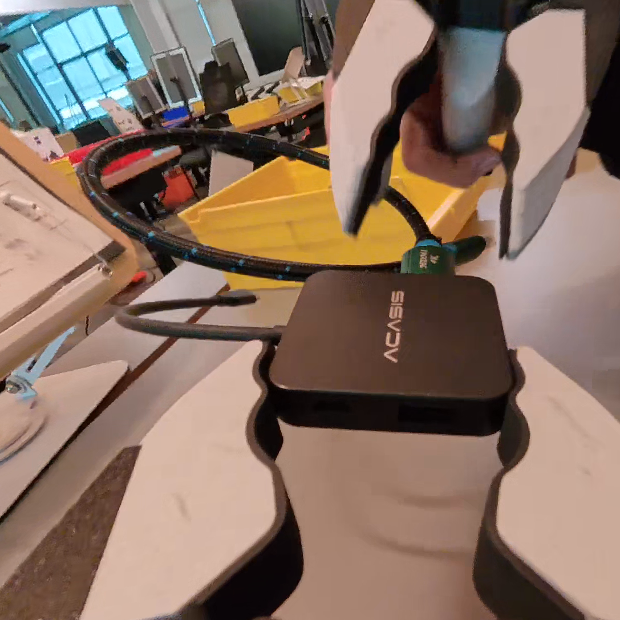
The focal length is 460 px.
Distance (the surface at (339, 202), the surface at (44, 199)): 386 mm
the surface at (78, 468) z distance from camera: 382 mm
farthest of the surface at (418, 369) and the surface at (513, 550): The surface at (418, 369)
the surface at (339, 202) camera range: 172 mm
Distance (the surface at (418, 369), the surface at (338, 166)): 90 mm
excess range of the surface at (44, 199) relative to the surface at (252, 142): 214 mm
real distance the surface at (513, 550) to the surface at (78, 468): 394 mm
